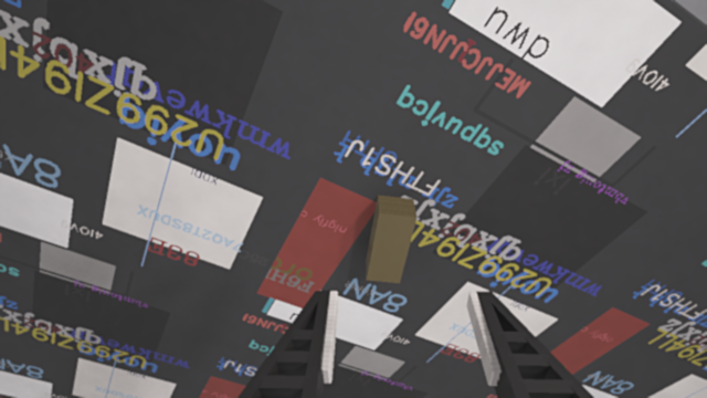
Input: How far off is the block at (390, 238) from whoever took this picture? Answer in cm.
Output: 35.2 cm.
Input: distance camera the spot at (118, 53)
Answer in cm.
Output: 29.0 cm.
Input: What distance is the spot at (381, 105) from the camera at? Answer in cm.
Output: 30.9 cm.
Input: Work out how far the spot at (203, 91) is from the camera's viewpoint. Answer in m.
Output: 0.305 m.
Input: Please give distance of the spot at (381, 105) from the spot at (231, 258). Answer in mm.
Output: 232 mm.
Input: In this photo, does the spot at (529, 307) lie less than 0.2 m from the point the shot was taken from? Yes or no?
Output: No.
